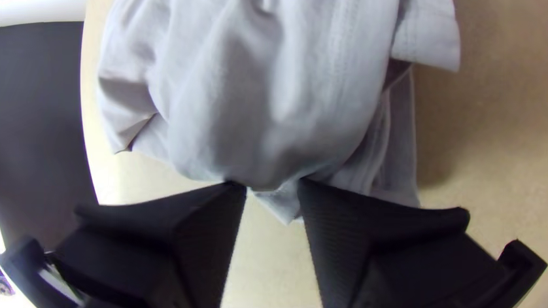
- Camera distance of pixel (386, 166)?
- 10.5 cm.
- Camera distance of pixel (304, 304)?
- 17.6 cm.
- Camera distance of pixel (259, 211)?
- 16.7 cm.
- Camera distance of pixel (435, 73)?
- 8.5 cm.
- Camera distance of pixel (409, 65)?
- 8.8 cm.
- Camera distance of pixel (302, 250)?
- 15.7 cm.
